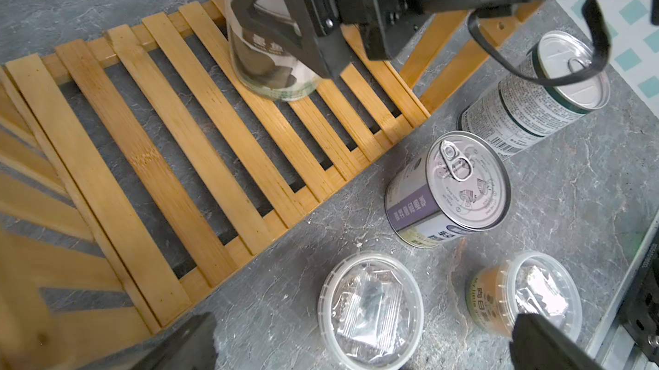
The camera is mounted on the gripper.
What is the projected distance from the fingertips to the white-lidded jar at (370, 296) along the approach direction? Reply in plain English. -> Looking down the gripper's axis, the fingertips are behind the white-lidded jar at (370, 296) by 80 mm.
